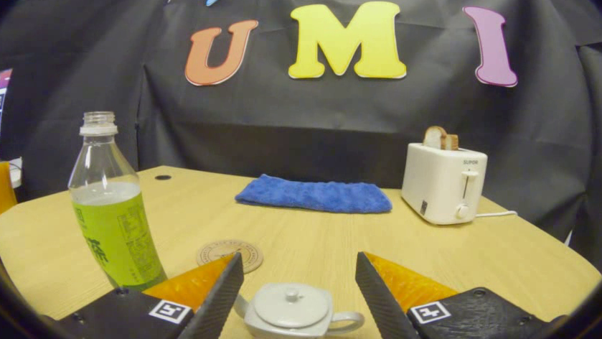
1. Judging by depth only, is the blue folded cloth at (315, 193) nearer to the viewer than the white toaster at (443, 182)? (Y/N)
N.
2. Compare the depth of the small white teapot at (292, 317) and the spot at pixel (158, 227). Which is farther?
The spot at pixel (158, 227).
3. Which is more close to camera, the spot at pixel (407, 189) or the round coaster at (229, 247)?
The round coaster at (229, 247).
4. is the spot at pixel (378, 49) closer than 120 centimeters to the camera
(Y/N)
Y.
